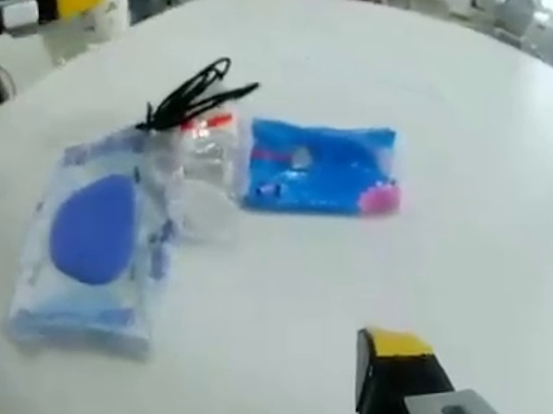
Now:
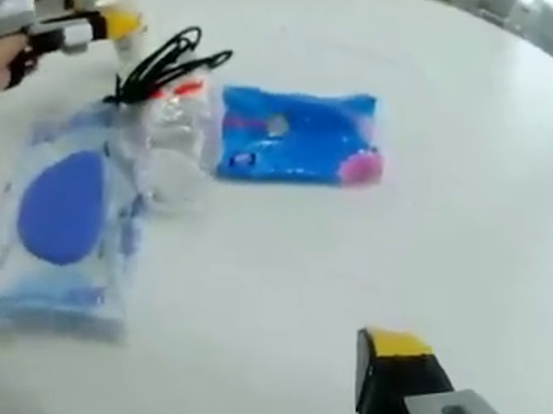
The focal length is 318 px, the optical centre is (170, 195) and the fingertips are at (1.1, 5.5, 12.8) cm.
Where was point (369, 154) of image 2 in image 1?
[387, 187]
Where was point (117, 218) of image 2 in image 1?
[147, 243]
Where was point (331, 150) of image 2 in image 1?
[352, 181]
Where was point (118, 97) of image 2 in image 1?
[149, 124]
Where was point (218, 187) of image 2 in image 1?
[246, 216]
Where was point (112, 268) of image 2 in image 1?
[142, 290]
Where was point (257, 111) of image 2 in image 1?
[283, 143]
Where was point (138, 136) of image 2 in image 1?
[169, 164]
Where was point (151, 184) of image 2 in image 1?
[181, 212]
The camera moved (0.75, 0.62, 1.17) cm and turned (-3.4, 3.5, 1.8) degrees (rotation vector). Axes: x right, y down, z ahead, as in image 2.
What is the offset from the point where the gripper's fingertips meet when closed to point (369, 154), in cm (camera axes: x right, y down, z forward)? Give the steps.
Match in image 1: (387, 187)
Lens distortion: too large to triangulate
Depth by eye ~ 20.2 cm
Right of the camera ~ 14.8 cm
Down from the camera ~ -3.1 cm
From the fingertips = (right, down, depth) - fingertips = (14.8, -3.1, 20.2) - (1.1, 5.5, 12.8) = (13.7, -8.6, 7.4) cm
If I closed now, would that point be between the fingertips? no
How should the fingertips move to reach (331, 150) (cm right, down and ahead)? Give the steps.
Match in image 1: (352, 181)
Lens distortion: too large to triangulate
Depth by eye ~ 21.9 cm
Right of the camera ~ 12.2 cm
Down from the camera ~ -3.5 cm
From the fingertips = (right, down, depth) - fingertips = (12.2, -3.5, 21.9) - (1.1, 5.5, 12.8) = (11.1, -9.0, 9.1) cm
If I closed now, would that point be between the fingertips? no
